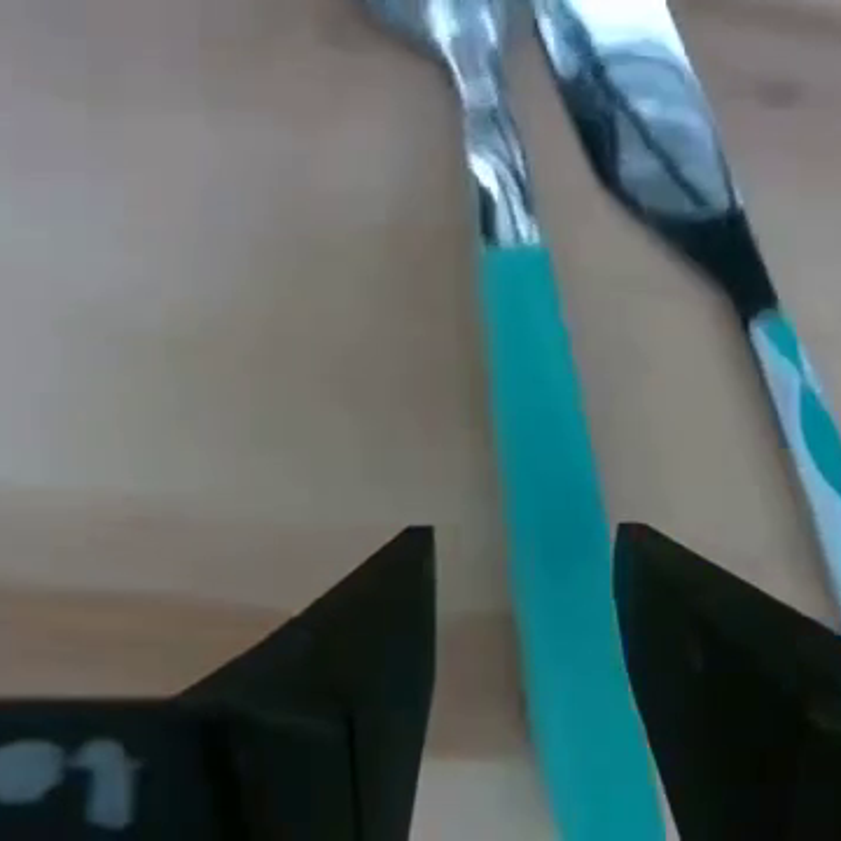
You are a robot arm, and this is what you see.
> lateral delta fingertips to the patterned handle @ (835,505)
Answer in a sentence.
It's 5.8 cm to the right.
> fingers to the plain teal handle @ (536,561) how far
Tell me briefly.
My estimate: 1.5 cm.
> What's the camera's distance to the patterned handle @ (835,505)? Tell me briefly.
Roughly 13.9 cm from the viewpoint.
